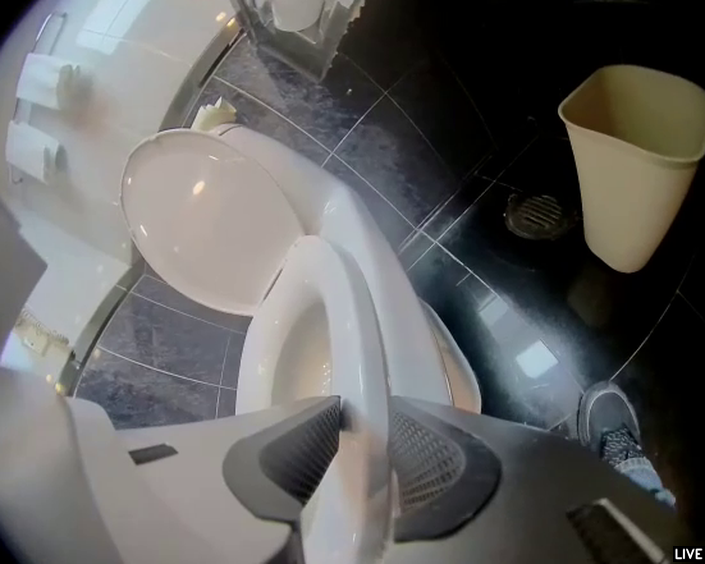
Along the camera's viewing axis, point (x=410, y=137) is 50.9 centimeters out.
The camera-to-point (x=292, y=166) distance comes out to 34.7 centimeters.
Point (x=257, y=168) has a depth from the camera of 29.1 centimeters.
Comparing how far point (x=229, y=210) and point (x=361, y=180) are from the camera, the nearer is point (x=229, y=210).
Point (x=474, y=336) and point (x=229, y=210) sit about 60.7 centimeters from each other.
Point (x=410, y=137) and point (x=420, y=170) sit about 11.3 centimeters from each other.
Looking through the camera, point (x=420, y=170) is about 57.9 centimeters away.
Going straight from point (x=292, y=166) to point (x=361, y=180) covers 28.2 centimeters.
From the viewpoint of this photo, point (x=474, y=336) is 41.9 centimeters away.
